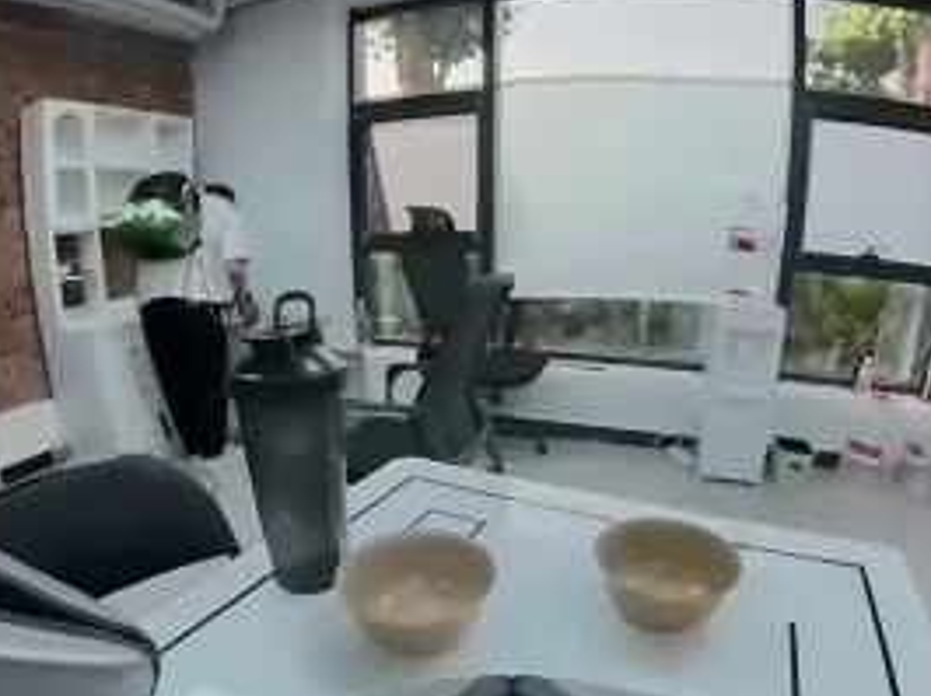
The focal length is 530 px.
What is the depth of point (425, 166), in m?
3.110
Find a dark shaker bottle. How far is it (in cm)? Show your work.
Location: (302, 435)
Edge pixels: (243, 442), (344, 442)
Span in the image = 344 - 243 = 101 px
True span ≈ 8.0 cm
Distance from the camera = focal length · true span / span in the image = 530 · 8.0 / 101 = 42.0 cm
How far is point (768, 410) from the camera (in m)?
2.298
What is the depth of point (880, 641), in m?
0.358
